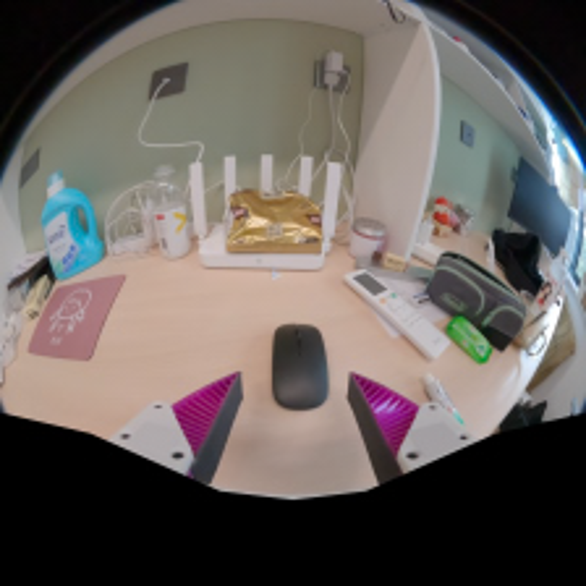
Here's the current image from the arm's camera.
<question>Width of the small dark oval mouse please. (in millimeters) Tell me briefly.</question>
<answer>The span of the small dark oval mouse from edge to edge is 53 mm.</answer>
